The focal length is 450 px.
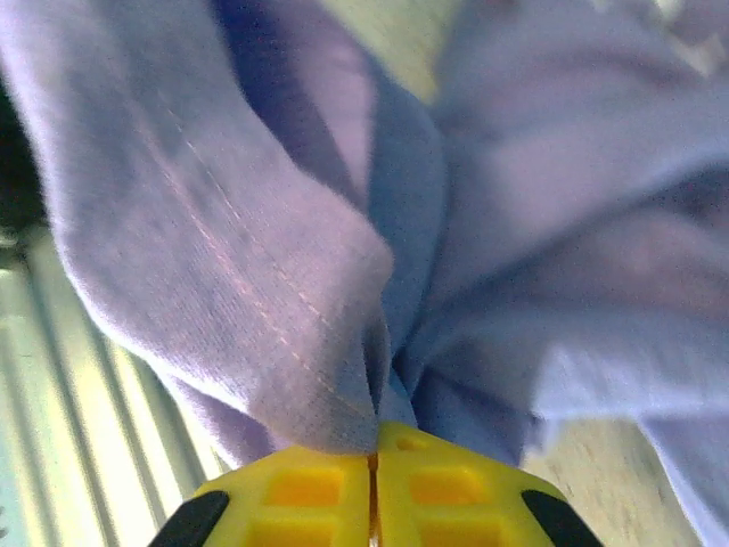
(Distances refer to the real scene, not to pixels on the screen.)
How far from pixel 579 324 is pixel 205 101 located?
11.1 cm

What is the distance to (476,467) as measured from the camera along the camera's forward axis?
70 mm

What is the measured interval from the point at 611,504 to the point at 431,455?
0.13 meters

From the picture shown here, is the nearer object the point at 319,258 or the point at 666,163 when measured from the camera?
the point at 319,258

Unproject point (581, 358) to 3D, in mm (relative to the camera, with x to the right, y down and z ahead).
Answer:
(60, 22, 124)

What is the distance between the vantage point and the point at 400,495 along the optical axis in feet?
0.21

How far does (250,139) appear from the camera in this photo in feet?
0.24

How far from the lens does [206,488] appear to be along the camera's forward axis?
0.07m

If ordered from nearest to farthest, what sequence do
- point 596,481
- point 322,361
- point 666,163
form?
1. point 322,361
2. point 666,163
3. point 596,481

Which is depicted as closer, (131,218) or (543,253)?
(131,218)

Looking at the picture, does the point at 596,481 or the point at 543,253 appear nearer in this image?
the point at 543,253

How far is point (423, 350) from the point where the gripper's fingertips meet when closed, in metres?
0.05

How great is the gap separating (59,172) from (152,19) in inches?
1.16

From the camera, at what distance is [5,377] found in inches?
9.97

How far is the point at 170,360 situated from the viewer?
0.07 meters

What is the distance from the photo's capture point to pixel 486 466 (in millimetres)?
70

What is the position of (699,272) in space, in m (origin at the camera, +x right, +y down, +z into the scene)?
(0.097, -0.002, 0.129)

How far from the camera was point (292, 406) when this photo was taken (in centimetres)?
6.5

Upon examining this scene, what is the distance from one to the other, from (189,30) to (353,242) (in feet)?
0.15

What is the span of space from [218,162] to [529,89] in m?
0.14

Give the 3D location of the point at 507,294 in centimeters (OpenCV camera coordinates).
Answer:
(4.4, 0.5, 13.8)

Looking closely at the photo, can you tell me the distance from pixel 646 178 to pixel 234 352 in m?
0.12

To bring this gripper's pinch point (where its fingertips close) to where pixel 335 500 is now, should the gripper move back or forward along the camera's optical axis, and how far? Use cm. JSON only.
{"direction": "back", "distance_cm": 2.6}

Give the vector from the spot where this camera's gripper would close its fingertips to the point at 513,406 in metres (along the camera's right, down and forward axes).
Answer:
(0.043, 0.004, 0.042)

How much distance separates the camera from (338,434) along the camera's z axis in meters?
0.07

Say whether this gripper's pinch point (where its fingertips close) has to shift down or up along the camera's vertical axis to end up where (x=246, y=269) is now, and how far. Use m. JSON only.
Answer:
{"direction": "up", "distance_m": 0.036}

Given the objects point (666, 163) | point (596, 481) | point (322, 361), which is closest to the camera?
point (322, 361)
